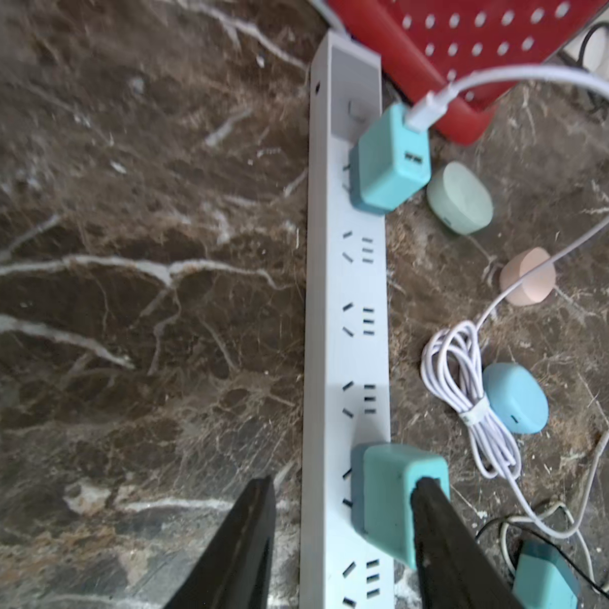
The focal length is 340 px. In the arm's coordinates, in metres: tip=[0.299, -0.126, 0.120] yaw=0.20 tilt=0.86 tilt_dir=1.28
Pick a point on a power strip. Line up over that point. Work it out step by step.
Power strip: pixel (346, 572)
Going straight down, the gripper lands at: (245, 451)
Gap right in the picture ≈ 0.047 m
Gap up in the picture ≈ -0.053 m
Picture right, in the arm's axes = (cos(yaw), sin(yaw)) = (cos(0.20), sin(0.20)) = (0.980, 0.199)
Picture up, in the arm's axes = (-sin(yaw), cos(yaw)) = (-0.199, 0.980)
Move = gap right × picture right + gap up × picture up = 0.047 × (0.980, 0.199) + (-0.053) × (-0.199, 0.980) = (0.057, -0.043) m
Target = tip + move = (0.299, -0.126) + (0.057, -0.043) = (0.356, -0.169) m
Distance to move = √(0.057² + (-0.043)²) = 0.071 m
Lined up already (within 0.02 m)? 0.071 ≥ 0.02, so no
